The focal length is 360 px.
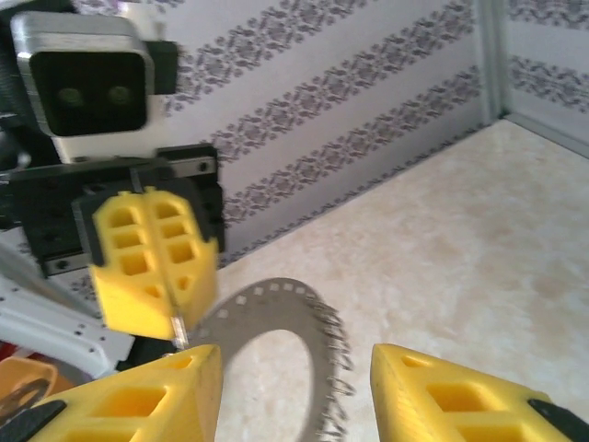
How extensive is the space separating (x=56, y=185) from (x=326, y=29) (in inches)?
22.67

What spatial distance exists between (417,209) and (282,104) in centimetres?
31.2

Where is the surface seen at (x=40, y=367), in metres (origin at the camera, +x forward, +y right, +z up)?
(0.741, -0.526, -0.296)

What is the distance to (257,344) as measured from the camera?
59.3cm

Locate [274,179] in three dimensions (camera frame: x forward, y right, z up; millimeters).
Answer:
(759, -42, 96)

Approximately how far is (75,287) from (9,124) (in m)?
0.65

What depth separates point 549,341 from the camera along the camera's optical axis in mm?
416

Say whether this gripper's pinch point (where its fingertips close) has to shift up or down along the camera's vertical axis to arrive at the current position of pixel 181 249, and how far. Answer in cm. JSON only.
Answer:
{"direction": "up", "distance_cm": 2.5}

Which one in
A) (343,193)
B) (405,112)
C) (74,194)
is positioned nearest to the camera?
(74,194)

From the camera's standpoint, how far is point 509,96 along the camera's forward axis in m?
0.73

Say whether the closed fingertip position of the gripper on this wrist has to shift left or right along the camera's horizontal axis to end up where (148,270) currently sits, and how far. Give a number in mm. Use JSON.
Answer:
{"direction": "left", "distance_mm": 60}

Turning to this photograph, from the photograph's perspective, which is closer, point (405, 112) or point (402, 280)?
point (402, 280)

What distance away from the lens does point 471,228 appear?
57.2 centimetres

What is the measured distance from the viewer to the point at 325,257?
0.67 m

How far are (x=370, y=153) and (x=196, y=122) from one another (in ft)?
1.19

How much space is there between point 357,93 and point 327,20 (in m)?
0.14

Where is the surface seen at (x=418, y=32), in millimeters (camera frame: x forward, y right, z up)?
(654, 225, 350)

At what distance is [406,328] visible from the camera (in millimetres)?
502

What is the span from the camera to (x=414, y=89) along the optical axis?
0.72 m

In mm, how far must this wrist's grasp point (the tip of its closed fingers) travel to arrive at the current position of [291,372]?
473

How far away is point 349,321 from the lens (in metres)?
0.55

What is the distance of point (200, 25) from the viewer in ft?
1.86

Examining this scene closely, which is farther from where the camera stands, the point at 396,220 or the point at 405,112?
the point at 405,112

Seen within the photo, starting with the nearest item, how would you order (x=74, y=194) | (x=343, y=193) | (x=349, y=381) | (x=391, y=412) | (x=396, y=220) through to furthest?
1. (x=391, y=412)
2. (x=74, y=194)
3. (x=349, y=381)
4. (x=396, y=220)
5. (x=343, y=193)

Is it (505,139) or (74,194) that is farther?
(505,139)

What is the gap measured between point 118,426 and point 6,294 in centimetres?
48.7

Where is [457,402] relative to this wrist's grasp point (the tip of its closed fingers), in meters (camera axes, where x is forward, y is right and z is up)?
(-0.021, 0.032, -0.001)
